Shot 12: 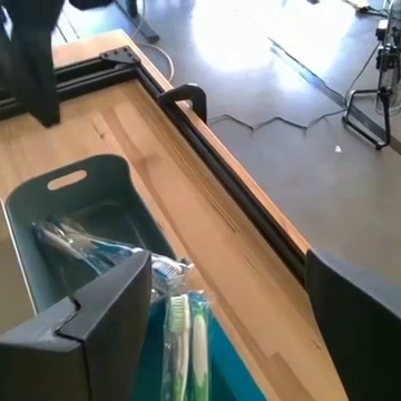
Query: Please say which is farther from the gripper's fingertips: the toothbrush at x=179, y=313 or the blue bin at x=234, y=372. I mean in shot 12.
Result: the blue bin
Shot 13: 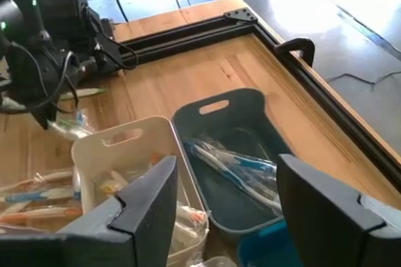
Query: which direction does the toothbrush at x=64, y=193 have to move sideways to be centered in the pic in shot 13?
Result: right
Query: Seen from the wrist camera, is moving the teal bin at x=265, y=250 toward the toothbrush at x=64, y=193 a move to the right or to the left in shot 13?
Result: left
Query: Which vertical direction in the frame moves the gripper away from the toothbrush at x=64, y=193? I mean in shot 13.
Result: up
